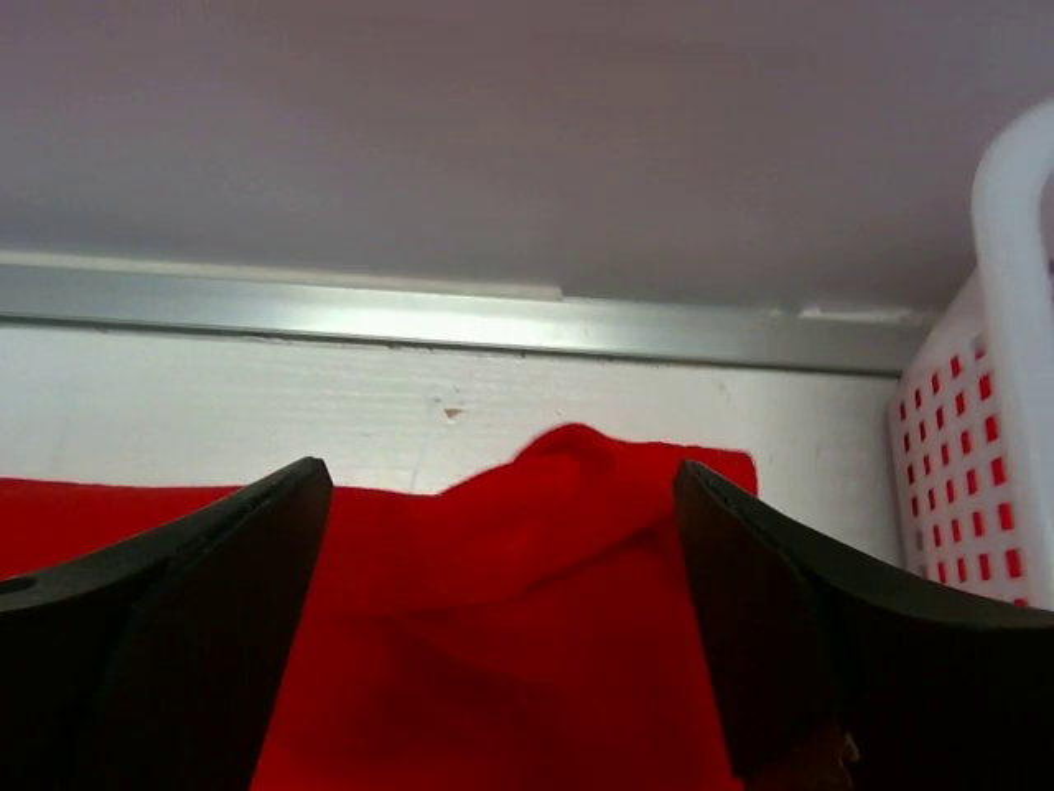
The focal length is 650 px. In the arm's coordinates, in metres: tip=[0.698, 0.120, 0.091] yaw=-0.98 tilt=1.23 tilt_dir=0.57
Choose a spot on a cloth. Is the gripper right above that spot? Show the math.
Cloth: at (499, 638)
Where the gripper would land: (499, 521)
Offset right in the picture ≈ 0.000 m
Offset up in the picture ≈ -0.036 m
Picture right, in the arm's axes = (cos(yaw), sin(yaw)) = (cos(-0.98), sin(-0.98)) = (0.557, -0.830)
Picture up, in the arm's axes = (-sin(yaw), cos(yaw)) = (0.830, 0.557)
Move = offset right · picture right + offset up · picture up = 0.000 · (0.557, -0.830) + (-0.036) · (0.830, 0.557) = (-0.030, -0.020) m
Target = tip + move = (0.698, 0.120) + (-0.030, -0.020) = (0.668, 0.100) m
Length of the move = √((-0.030)² + (-0.020)²) = 0.036 m
Lined up (within 0.02 m)? 0.036 ≥ 0.02, so no
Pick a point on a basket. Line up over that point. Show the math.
Basket: at (972, 407)
Where the gripper would land: (499, 521)
Offset right in the picture ≈ 0.123 m
Offset up in the picture ≈ 0.022 m
Picture right, in the arm's axes = (cos(yaw), sin(yaw)) = (cos(-0.98), sin(-0.98)) = (0.557, -0.830)
Picture up, in the arm's axes = (-sin(yaw), cos(yaw)) = (0.830, 0.557)
Move = offset right · picture right + offset up · picture up = 0.123 · (0.557, -0.830) + 0.022 · (0.830, 0.557) = (0.087, -0.090) m
Target = tip + move = (0.698, 0.120) + (0.087, -0.090) = (0.785, 0.030) m
Length of the move = √(0.087² + (-0.090)²) = 0.125 m
Already lined up (within 0.02 m)? 0.125 ≥ 0.02, so no
